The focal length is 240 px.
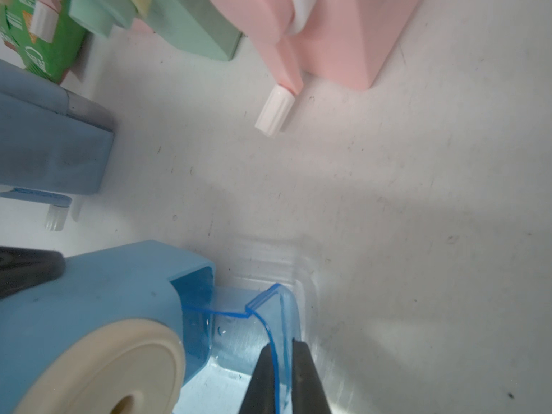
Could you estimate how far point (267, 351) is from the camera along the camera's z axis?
85mm

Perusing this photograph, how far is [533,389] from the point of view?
8.4 centimetres

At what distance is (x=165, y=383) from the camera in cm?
9.0

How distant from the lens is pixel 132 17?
0.350 feet

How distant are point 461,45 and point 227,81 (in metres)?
0.110

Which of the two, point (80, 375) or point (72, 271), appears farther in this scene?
point (72, 271)

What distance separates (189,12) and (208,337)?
0.152 meters

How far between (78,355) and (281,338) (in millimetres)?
68

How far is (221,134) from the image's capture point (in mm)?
140

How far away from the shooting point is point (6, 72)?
12.5 centimetres

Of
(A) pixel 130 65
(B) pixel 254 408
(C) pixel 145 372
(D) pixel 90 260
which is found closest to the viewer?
(B) pixel 254 408

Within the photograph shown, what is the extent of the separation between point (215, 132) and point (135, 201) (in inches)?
3.02

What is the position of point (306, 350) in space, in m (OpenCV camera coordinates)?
(0.011, 0.048, 0.086)

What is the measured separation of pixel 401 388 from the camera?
97 millimetres

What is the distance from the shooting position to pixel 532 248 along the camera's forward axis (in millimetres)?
88

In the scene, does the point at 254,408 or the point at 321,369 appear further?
the point at 321,369

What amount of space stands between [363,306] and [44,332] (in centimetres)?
11.3

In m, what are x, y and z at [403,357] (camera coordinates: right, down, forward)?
(0.050, 0.056, 0.098)

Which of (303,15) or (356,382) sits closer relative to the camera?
(303,15)

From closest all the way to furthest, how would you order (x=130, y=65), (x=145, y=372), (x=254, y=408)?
(x=254, y=408)
(x=145, y=372)
(x=130, y=65)

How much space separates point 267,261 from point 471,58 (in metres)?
0.115

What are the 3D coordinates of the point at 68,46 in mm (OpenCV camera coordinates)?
(-177, -127, 196)

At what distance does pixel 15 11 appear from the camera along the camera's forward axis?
0.178 metres
